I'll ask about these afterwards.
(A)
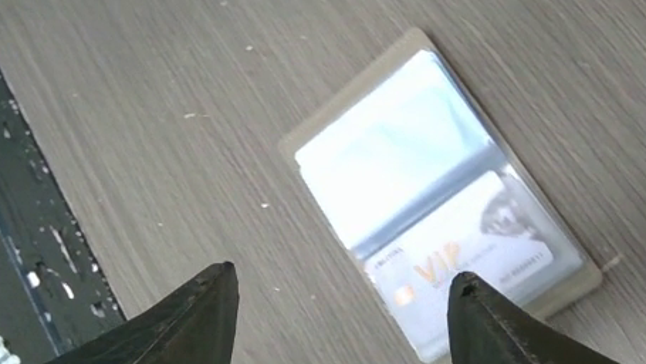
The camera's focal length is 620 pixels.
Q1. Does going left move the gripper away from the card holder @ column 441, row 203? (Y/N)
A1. Y

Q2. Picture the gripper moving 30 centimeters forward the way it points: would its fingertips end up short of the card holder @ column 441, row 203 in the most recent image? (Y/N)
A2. N

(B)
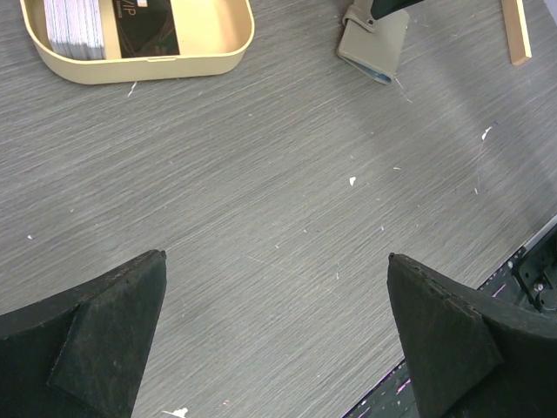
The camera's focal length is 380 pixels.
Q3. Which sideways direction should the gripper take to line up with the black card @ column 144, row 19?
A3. left

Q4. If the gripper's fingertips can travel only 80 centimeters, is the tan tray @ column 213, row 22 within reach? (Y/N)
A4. Y

